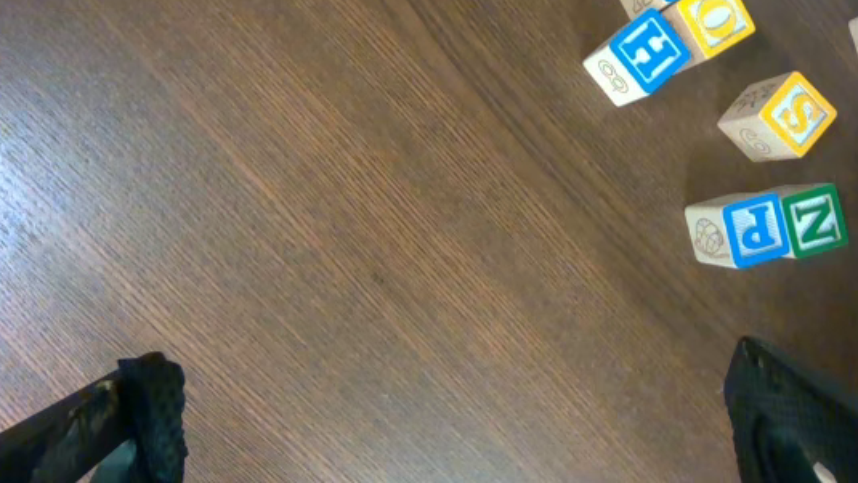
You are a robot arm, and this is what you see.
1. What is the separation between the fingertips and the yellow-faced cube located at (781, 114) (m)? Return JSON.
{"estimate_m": 0.232}
